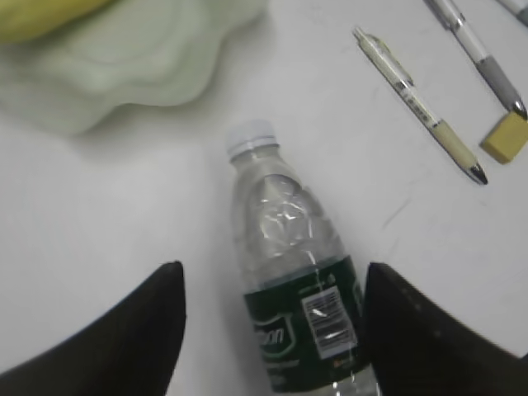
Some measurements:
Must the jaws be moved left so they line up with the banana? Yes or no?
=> Yes.
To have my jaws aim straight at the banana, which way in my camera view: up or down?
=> Up.
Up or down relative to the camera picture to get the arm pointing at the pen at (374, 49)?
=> Up.
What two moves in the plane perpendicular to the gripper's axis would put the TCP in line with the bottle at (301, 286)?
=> Right 0.7 inches; down 2.2 inches.
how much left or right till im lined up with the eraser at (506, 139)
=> Right 6.7 inches.
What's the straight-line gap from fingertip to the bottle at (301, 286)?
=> Approx. 3.8 inches.
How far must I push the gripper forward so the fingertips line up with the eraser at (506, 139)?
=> Approx. 7.2 inches.
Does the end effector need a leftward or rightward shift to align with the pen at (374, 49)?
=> Right.
